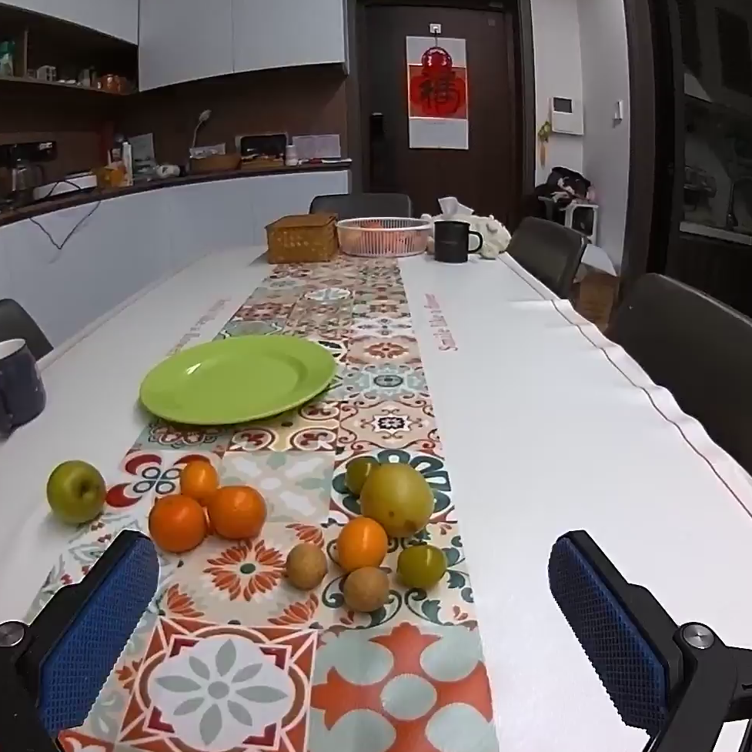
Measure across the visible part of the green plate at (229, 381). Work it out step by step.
Real span ≈ 21.8 cm
Edges: (139, 399), (333, 360)
Apparent span = sqrt((333 - 139)^2 + (399 - 360)^2) = 198 px
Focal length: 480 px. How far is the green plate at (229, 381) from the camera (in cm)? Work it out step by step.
Depth = focal length * real span / apparent span = 480 * 21.8 / 198 = 52.8 cm
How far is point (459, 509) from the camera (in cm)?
33.9
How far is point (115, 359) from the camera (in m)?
0.623
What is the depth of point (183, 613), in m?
0.254
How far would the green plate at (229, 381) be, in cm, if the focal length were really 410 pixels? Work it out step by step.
Depth = focal length * real span / apparent span = 410 * 21.8 / 198 = 45.1 cm
